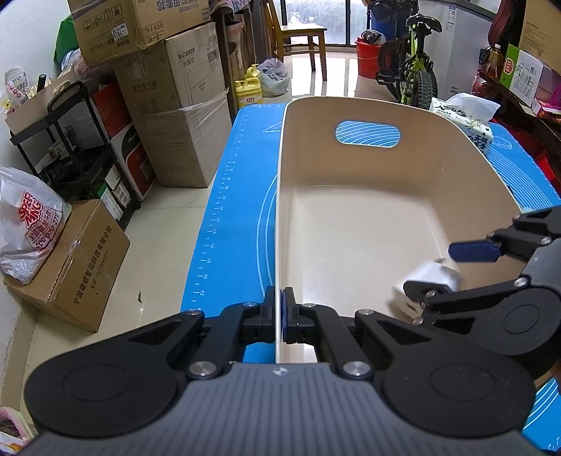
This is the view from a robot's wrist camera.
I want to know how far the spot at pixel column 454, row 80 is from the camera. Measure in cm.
103.1 cm
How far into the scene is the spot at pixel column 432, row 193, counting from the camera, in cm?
28.7 cm
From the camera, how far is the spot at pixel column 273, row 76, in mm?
1492 mm
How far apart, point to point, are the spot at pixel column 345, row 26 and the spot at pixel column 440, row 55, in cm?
177.4 cm
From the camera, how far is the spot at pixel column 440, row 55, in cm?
102.1 cm
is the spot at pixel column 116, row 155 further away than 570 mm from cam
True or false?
true
